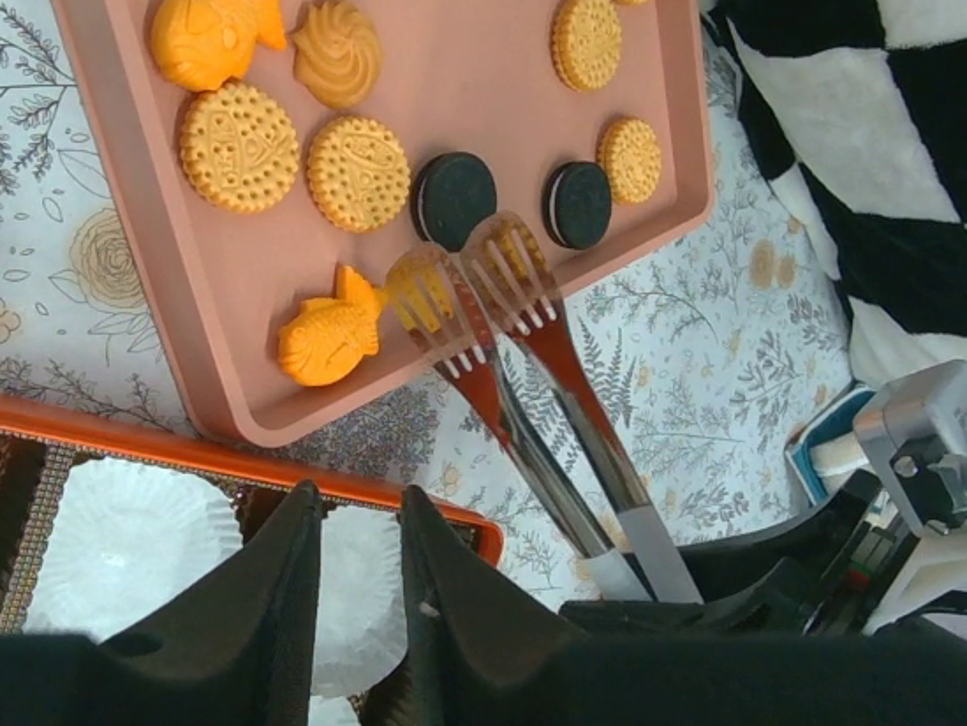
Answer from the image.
With pixel columns counted from the left edge, is the centre column minus the orange fish-shaped cookie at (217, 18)'s column positive or negative?
Answer:
Positive.
Were the orange fish-shaped cookie exchanged with an item placed at the very middle of the picture, in which direction, left or right, would the item be carried?
Answer:
Left.
